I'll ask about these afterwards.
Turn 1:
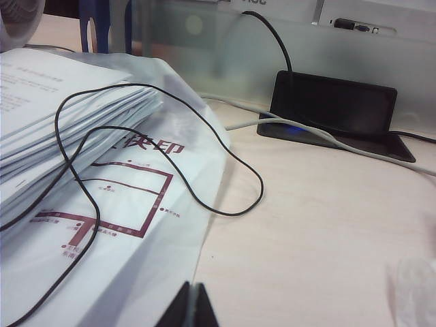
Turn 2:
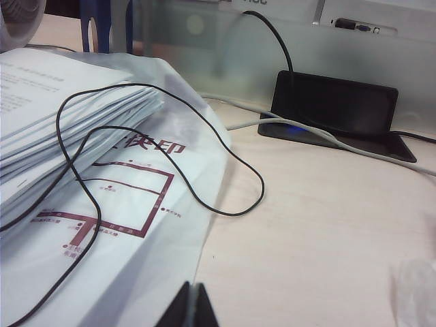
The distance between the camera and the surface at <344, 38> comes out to 567 mm.
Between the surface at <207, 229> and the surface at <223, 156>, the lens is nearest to the surface at <207, 229>.
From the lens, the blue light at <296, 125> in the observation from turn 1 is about 555 mm away.
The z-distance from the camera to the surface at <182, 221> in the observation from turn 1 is 307 mm.
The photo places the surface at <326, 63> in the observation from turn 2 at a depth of 594 mm.
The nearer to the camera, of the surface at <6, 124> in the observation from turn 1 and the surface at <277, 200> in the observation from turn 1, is the surface at <6, 124> in the observation from turn 1.
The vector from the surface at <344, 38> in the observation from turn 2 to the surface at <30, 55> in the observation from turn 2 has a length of 519 mm.
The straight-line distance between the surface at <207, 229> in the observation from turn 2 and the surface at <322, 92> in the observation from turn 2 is 394 mm.
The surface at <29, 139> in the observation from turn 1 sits 278 mm from the camera.
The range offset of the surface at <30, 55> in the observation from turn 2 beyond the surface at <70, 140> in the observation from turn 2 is 146 mm.
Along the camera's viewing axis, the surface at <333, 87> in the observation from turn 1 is 586 mm out.
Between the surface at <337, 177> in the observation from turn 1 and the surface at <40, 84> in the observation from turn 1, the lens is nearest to the surface at <40, 84> in the observation from turn 1.
